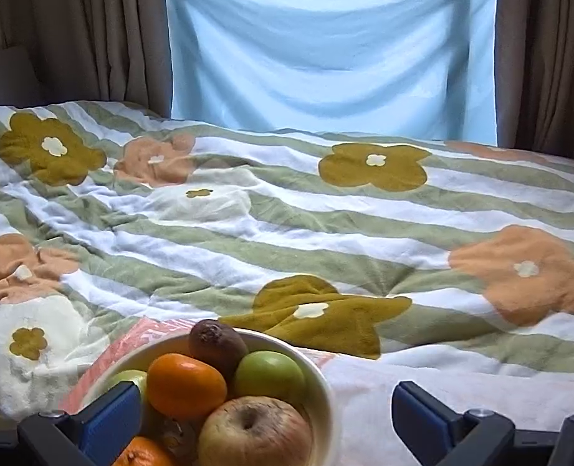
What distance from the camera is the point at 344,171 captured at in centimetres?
111.9

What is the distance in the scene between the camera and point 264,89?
5.269 ft

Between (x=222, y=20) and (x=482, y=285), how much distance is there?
125.9cm

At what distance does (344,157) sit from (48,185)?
0.763m

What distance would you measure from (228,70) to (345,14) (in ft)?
1.533

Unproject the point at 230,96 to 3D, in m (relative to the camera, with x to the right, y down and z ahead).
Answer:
(-0.202, -0.505, 1.649)

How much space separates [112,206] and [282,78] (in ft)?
2.623

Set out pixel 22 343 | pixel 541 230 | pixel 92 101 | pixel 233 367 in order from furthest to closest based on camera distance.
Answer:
1. pixel 92 101
2. pixel 541 230
3. pixel 22 343
4. pixel 233 367

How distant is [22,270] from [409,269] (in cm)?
78.7

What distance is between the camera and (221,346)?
1.125 feet

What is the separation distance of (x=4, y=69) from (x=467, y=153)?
5.001 feet

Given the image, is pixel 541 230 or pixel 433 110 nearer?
pixel 541 230

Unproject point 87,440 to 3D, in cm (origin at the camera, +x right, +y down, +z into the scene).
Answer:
(-4.6, 4.7, 9.1)

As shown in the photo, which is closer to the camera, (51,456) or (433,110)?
(51,456)

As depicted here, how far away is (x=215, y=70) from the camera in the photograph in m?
1.617

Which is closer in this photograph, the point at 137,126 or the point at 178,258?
the point at 178,258

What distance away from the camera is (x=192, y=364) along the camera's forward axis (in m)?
0.307

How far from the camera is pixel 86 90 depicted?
152.8cm

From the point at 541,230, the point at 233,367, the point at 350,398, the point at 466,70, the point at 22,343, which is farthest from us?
the point at 466,70

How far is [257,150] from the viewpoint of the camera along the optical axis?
3.984ft

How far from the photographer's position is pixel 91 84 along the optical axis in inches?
59.62

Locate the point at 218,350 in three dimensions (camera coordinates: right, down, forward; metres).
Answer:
(-0.052, 0.088, 0.341)

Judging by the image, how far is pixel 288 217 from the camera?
0.982m
